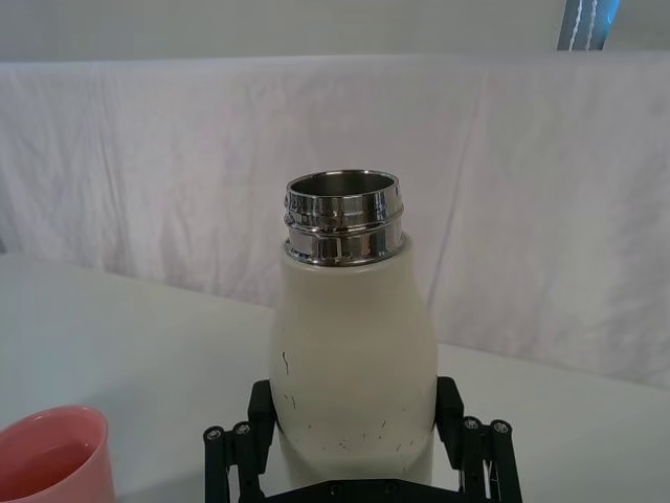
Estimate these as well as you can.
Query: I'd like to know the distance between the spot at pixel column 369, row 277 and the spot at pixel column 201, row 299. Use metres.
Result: Approx. 0.476 metres
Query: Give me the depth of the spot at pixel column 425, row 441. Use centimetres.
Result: Approx. 15.6 centimetres
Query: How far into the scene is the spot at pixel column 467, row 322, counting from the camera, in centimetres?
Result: Approx. 52.7 centimetres
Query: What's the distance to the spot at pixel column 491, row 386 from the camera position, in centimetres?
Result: Approx. 40.8 centimetres
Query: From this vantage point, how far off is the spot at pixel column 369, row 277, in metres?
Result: Approx. 0.132 metres
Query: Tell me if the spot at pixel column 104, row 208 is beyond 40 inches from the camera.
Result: Nope
